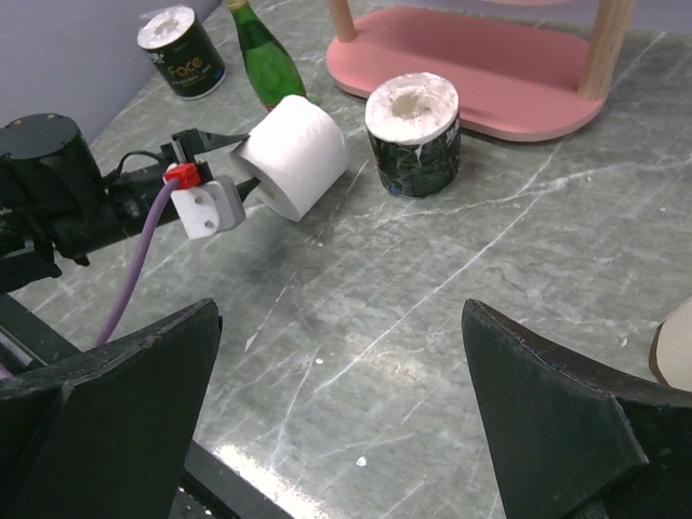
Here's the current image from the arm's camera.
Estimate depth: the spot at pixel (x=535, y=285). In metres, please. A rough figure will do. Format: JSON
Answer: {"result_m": 0.43}
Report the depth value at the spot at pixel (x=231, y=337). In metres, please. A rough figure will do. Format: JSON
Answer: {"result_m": 0.49}
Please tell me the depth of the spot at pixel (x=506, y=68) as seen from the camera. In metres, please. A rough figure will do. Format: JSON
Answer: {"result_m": 0.54}
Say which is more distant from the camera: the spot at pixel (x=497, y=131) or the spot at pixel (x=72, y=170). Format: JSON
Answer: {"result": "spot at pixel (x=497, y=131)"}
